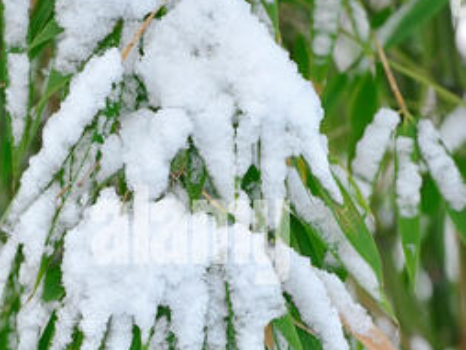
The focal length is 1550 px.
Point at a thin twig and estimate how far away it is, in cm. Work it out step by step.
Pixel: (391, 81)
Endpoints: (373, 35), (410, 120)
Size in the image = √((410 − 373)² + (120 − 35)²) = 93 px
Real size ≈ 4.7 cm
Depth = focal length × real size ÷ size in the image = 1550 × 4.7 ÷ 93 = 78.3 cm
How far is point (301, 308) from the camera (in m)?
0.66
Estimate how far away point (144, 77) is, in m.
0.65
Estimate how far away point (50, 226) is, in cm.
64.8
